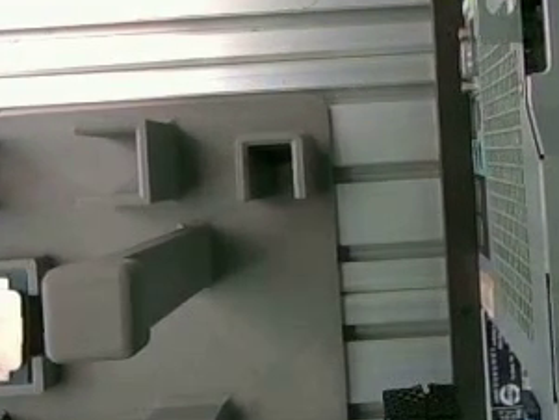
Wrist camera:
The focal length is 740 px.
farthest of the surface at column 491, row 36 and the surface at column 331, row 313	The surface at column 331, row 313
range the surface at column 331, row 313 to the surface at column 491, row 36	20 cm
depth of the surface at column 554, row 385	20 cm
nearer the camera, the surface at column 177, row 153 or the surface at column 511, row 101	The surface at column 511, row 101
